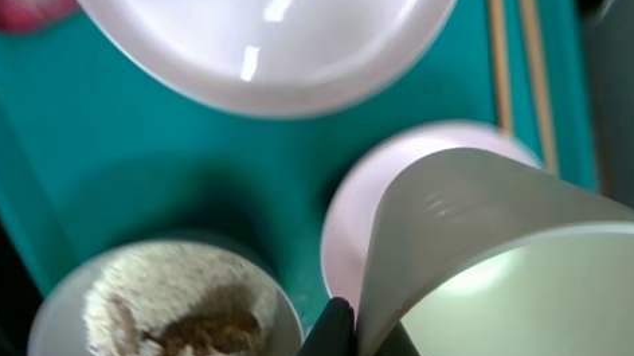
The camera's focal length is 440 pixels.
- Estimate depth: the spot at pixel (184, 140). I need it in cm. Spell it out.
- Twenty-three centimetres.
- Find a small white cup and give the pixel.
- (560, 273)
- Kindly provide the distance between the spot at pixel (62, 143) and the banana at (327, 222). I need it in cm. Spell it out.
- Not found.
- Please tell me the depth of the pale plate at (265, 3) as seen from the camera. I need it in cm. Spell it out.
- Twenty-one centimetres.
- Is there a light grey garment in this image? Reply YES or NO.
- NO.
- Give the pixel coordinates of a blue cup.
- No blue cup in view.
